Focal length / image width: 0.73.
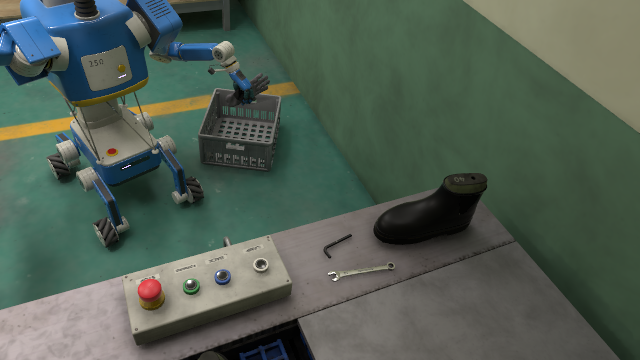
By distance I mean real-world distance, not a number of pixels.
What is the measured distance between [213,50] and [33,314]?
1238mm

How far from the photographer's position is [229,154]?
97.44 inches

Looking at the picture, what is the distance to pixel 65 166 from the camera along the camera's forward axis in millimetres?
2173

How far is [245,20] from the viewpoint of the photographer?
3507 millimetres

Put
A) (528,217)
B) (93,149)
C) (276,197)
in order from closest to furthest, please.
(528,217), (93,149), (276,197)

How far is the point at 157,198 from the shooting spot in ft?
7.257

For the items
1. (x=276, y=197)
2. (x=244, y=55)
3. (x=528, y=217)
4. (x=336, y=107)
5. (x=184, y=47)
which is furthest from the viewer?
(x=244, y=55)

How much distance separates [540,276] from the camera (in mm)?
1234

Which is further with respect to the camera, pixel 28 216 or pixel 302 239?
pixel 28 216

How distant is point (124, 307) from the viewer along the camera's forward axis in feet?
3.435

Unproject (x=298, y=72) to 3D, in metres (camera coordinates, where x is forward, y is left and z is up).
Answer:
(2.889, 0.132, 0.658)

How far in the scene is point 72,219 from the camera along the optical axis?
6.808ft

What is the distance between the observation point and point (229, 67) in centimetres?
195.2

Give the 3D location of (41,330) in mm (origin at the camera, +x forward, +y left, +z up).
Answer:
(991, 585, -316)

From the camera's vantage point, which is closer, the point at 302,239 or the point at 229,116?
the point at 302,239

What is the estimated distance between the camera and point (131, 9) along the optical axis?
1.698m

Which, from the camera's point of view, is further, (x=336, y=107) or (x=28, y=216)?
(x=336, y=107)

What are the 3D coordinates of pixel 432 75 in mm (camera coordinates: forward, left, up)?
(1707, -407, 378)

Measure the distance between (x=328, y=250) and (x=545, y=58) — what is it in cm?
77.0

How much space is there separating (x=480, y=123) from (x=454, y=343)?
2.476 feet

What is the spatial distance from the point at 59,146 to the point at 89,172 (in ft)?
0.708

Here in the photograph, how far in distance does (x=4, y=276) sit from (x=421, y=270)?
5.363 feet

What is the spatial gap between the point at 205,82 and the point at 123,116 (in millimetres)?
898
